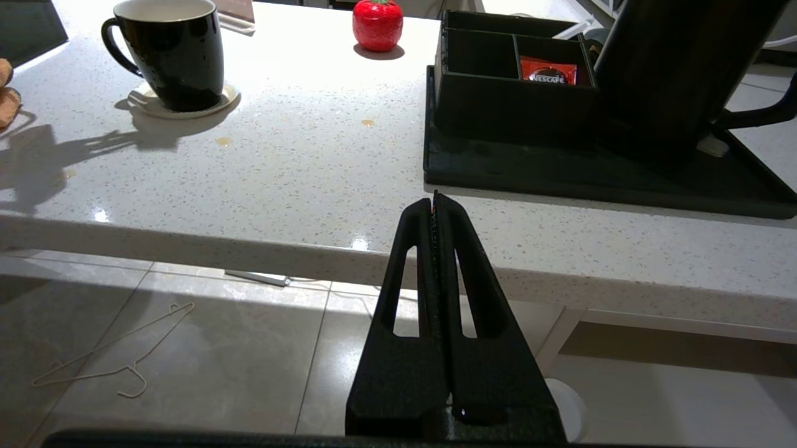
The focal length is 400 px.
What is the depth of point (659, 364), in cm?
118.5
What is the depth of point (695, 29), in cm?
34.6
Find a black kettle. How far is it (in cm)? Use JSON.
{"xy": [682, 47], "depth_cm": 35.9}
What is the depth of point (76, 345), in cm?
113.6
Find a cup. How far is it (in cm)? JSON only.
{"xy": [170, 28], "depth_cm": 36.6}
